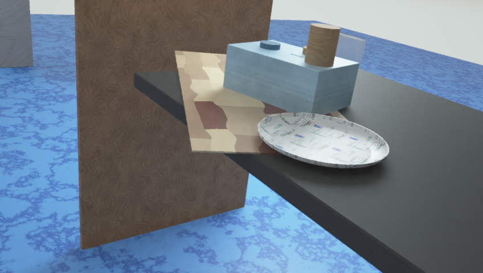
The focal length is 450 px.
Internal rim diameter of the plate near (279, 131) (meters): 0.168
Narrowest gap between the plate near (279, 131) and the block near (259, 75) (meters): 0.014
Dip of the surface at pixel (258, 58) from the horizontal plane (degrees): 90
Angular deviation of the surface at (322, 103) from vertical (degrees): 0
